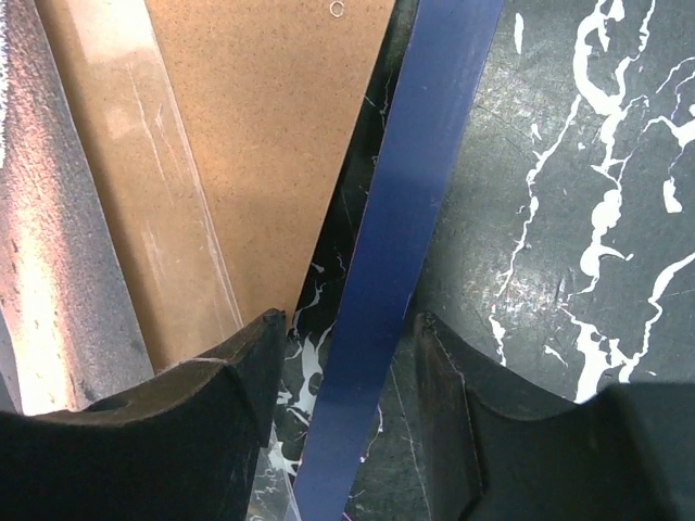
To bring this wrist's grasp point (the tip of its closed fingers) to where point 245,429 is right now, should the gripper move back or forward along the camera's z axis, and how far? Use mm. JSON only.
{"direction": "back", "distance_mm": 47}

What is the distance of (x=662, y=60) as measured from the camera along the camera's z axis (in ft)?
0.421

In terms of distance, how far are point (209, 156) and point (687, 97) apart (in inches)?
5.63

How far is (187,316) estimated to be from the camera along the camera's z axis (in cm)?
16.6

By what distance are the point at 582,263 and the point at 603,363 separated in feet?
0.129

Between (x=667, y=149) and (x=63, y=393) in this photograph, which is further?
(x=63, y=393)

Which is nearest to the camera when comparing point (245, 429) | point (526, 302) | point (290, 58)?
point (245, 429)

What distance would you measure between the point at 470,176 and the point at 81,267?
5.22 inches

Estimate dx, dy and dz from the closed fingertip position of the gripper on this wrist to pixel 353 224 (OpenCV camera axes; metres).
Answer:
(0.002, -0.031, 0.005)

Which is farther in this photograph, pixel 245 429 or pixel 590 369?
pixel 590 369

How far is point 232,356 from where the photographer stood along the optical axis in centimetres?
10.2

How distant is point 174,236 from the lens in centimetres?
15.7

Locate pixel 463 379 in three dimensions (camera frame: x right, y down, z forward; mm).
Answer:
(22, 22, 86)

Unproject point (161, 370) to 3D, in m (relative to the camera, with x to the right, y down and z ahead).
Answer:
(-0.066, 0.039, 0.171)

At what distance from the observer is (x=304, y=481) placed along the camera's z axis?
18.8cm

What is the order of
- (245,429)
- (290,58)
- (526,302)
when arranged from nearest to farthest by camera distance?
1. (245,429)
2. (290,58)
3. (526,302)

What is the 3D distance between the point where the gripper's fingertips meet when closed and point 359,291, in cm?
1.3

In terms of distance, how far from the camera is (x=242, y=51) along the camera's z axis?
136 mm

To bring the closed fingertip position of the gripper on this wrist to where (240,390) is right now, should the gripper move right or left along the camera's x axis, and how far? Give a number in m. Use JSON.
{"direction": "left", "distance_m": 0.022}

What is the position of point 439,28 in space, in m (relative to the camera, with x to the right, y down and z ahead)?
(0.026, -0.065, 0.131)

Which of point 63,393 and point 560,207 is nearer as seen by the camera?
point 560,207

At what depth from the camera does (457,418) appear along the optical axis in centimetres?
7.9

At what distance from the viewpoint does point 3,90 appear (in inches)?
5.52

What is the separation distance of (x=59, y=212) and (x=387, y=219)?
102 millimetres

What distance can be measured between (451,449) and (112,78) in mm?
139

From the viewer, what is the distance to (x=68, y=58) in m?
0.143

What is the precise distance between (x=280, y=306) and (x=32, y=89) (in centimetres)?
10.1
